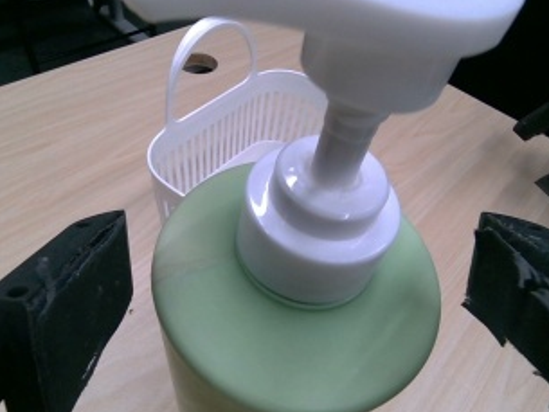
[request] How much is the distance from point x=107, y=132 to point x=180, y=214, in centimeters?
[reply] It comes to 32.9 cm.
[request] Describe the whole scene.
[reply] A green bottle with a white pump top stands on a light wood-grain table, seen from close above. Black gripper fingers show at the left and right edges. Behind the bottle is a white slotted basket with a handle, and the background beyond the table is dark.
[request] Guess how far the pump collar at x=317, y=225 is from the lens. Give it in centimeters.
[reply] Looks like 7.0 cm.
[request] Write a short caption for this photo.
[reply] Green pump bottle between gripper jaws
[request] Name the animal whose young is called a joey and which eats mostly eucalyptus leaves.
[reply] The koala
